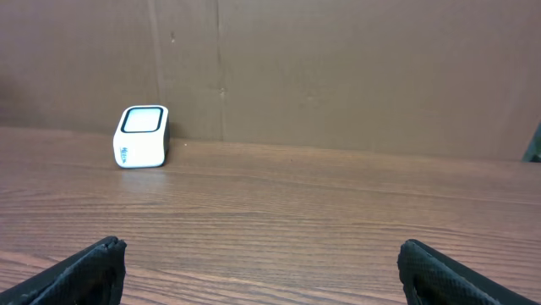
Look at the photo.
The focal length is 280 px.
1. What's the camera depth reading for the brown backboard @ (x=338, y=68), in cm? Digits only.
55.5
2. I'd like the distance from the camera to pixel (x=90, y=64). Measure in cm. Digits only.
61.5
3. Along the viewing direction, how far away is pixel (x=220, y=22), in cm? Digits only.
54.5
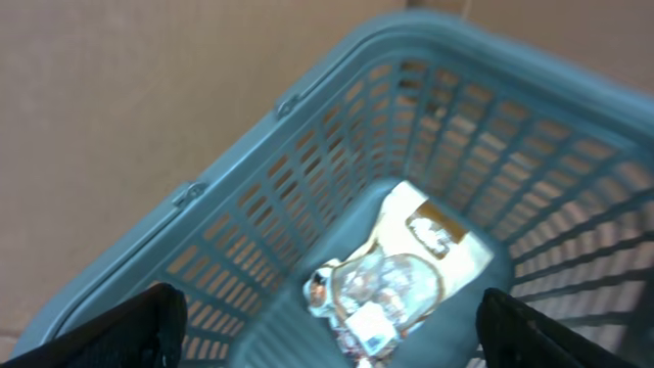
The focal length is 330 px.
4. What's the camera depth reading for the basket @ (x=255, y=175), in cm? Digits only.
27.9
5. I'd like the distance from the camera to pixel (x=127, y=313). Measure in cm. Digits only.
7.3
6. Along the viewing direction, how far away is pixel (x=621, y=217), in cm? Digits only.
26.9
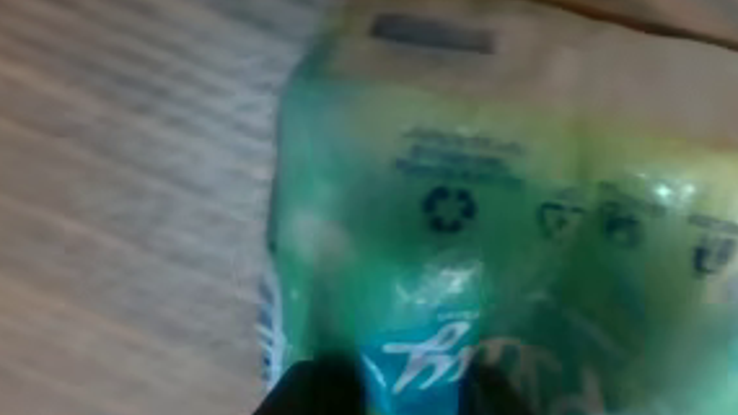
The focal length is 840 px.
7. What's the camera depth reading for the packet @ (x=565, y=250), in cm? Digits only.
8.9
8. I'd like the distance from the camera to pixel (x=718, y=369). Measure in cm. Digits only.
9.3
9. Along the viewing direction, how far away is pixel (x=356, y=294), in cm? Digits only.
9.0
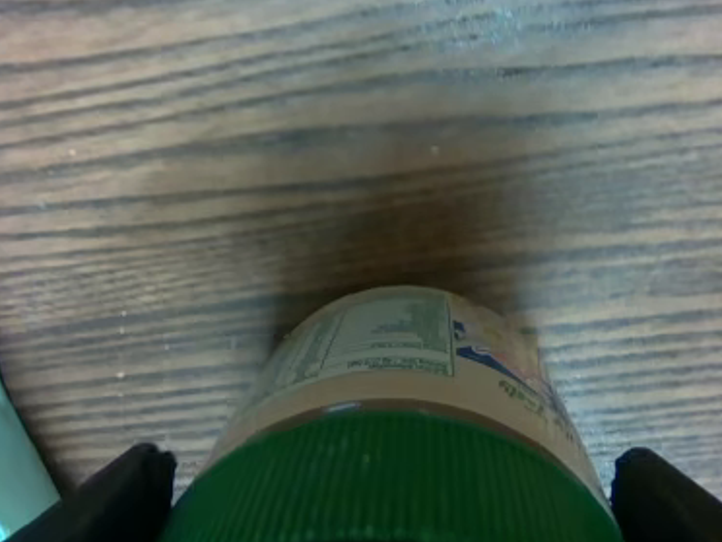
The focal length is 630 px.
10. What's the camera depth reading for pixel (x=134, y=255), in cm? Digits only.
14.2
11. I'd like the distance from the camera to the green ribbed lid @ (x=394, y=517). Measure in cm. Digits only.
6.5
12. Along the viewing direction, how far away is pixel (x=282, y=201), in cm? Digits only.
13.6
